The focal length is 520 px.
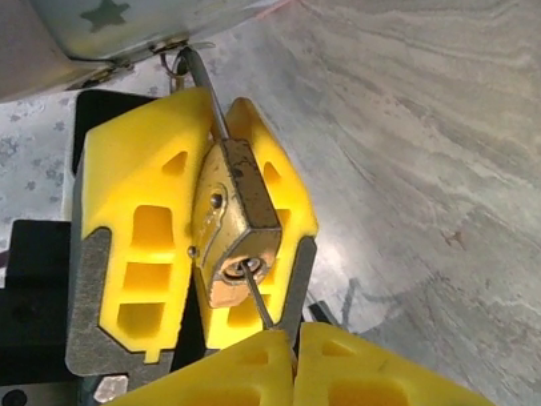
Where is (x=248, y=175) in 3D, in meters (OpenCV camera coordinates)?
(-0.005, -0.006, 0.110)

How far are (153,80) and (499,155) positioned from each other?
0.648 metres

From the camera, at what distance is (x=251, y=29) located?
0.263 meters

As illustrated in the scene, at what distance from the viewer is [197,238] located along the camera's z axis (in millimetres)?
119

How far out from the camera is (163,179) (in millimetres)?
116

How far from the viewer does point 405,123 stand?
4.76 inches

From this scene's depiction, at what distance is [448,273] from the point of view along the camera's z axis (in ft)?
0.450

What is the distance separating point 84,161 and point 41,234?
0.178 feet

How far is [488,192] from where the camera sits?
0.097 m

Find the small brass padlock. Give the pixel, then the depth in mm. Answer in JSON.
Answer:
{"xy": [239, 217], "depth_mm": 104}

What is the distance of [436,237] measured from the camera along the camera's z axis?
134 mm

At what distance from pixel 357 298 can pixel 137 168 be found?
0.203 m

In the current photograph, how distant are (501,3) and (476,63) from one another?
0.52 inches

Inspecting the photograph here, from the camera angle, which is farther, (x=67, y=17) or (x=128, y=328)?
(x=128, y=328)

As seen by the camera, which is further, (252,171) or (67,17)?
(252,171)

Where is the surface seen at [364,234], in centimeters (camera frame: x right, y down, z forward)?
(3.8, 1.3, 21.0)

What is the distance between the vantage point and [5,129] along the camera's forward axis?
26.39 inches

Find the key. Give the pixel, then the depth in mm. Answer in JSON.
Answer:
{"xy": [261, 304], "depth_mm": 121}

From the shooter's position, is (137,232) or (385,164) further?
(385,164)
